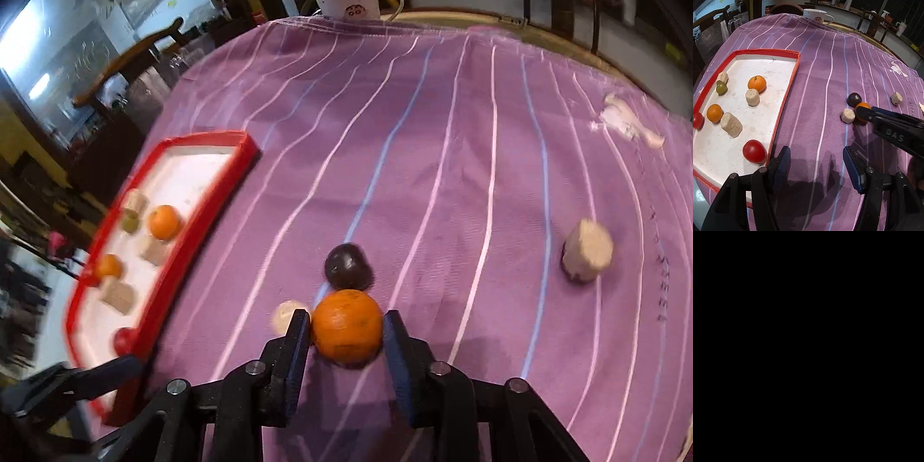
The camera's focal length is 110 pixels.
farther target (point x=811, y=36, point x=750, y=94): point x=811, y=36
point x=786, y=43 distance from lens: 27 centimeters
depth order point x=889, y=93 vs point x=862, y=172 - farther: point x=889, y=93
depth to point x=769, y=94: 19 centimeters
